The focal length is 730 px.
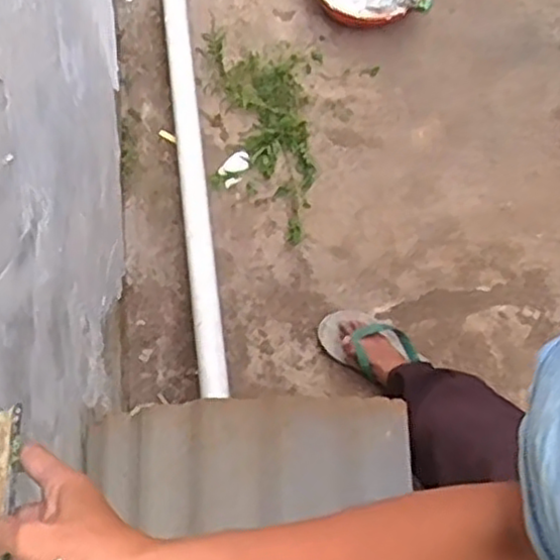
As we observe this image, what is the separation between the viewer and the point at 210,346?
123.5 cm

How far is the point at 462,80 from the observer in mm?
1531

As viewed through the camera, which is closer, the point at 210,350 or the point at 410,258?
the point at 210,350

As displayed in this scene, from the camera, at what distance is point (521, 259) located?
145.6 cm

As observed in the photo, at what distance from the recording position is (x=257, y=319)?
1.389 meters

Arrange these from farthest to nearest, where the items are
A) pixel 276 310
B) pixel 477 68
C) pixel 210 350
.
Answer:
1. pixel 477 68
2. pixel 276 310
3. pixel 210 350

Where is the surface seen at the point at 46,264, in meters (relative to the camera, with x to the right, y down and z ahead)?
(-0.256, -0.017, 0.790)

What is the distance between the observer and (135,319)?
1.369m

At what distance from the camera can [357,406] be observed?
2.376 ft

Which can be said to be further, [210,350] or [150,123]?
[150,123]

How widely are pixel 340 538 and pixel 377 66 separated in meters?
1.267

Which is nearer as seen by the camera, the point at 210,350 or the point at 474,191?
the point at 210,350

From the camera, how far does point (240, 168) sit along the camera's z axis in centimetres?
145.4

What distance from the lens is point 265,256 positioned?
4.650 ft

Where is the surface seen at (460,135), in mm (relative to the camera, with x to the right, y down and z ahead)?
(363, -291, 1491)

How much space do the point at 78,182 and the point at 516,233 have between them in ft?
2.881

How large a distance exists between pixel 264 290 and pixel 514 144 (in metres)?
0.585

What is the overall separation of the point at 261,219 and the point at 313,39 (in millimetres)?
422

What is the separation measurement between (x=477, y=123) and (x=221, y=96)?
0.526m

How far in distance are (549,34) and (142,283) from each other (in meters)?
1.008

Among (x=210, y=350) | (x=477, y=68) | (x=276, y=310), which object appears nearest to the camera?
(x=210, y=350)

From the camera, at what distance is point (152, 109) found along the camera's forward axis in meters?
1.495

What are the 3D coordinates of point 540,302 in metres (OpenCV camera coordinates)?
(0.497, 0.042, 1.430)
